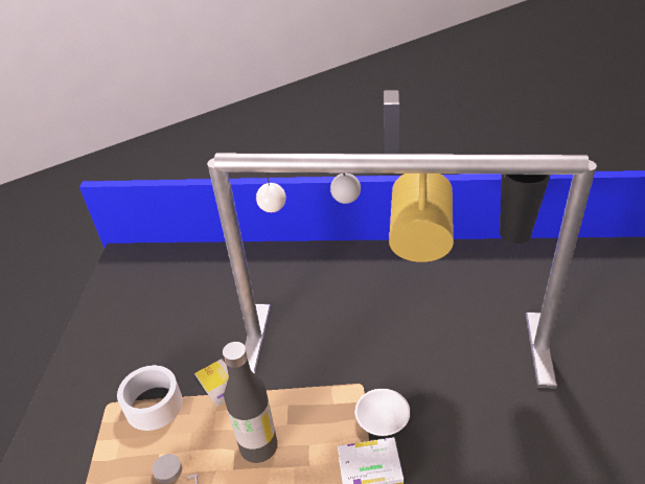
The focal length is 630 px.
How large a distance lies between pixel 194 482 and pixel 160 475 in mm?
53

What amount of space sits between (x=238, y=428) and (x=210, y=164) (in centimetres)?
37.7

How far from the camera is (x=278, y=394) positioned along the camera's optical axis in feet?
3.445

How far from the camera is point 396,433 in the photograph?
98.1cm

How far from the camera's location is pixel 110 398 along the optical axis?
1073mm

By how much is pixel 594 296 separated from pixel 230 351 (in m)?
0.716

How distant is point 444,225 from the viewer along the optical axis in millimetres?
864

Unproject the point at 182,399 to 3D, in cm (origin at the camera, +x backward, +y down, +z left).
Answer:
(-105.6, 26.4, 23.4)

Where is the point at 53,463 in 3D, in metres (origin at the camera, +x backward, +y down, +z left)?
(-0.987, 0.346, 0.419)

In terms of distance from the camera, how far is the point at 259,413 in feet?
2.903

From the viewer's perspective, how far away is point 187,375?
3.602 feet

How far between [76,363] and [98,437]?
177 mm

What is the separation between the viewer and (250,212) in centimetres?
130.9

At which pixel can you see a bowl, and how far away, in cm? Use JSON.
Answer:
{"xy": [382, 412], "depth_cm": 100.4}

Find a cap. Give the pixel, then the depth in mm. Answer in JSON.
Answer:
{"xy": [166, 468], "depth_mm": 946}

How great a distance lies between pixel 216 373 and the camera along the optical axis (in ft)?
3.582
